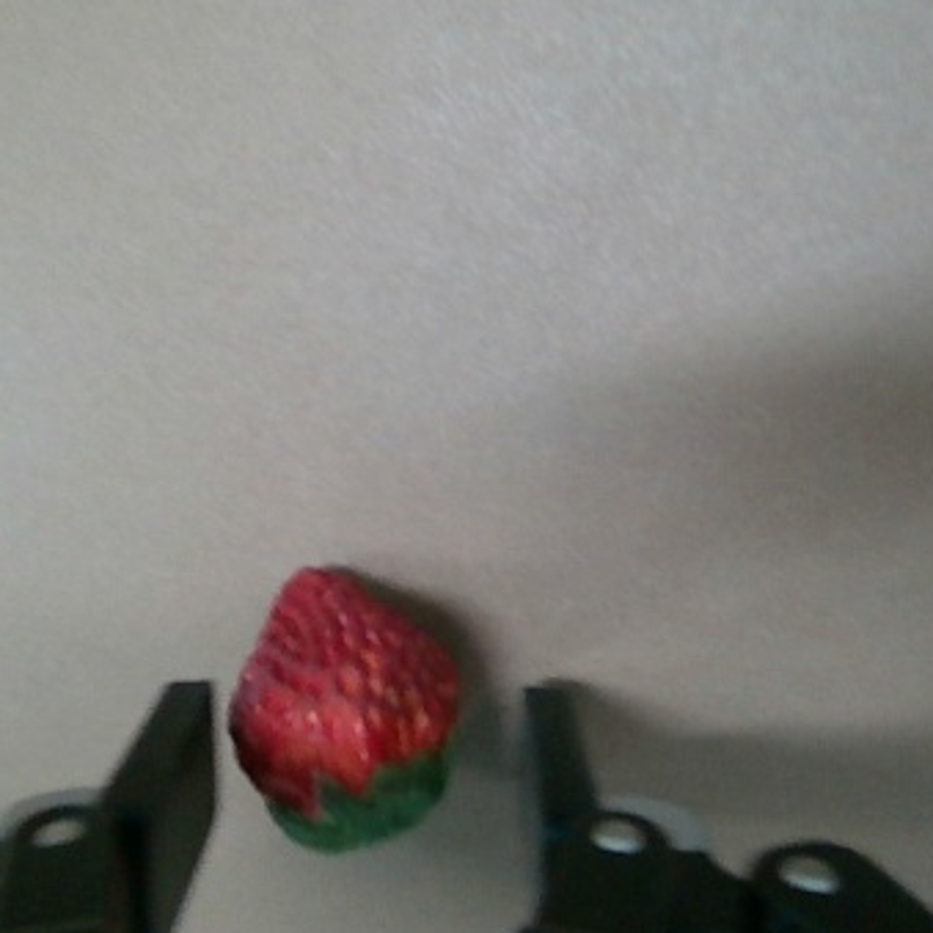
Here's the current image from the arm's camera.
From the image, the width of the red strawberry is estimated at 33 millimeters.
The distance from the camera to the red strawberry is 148 millimeters.
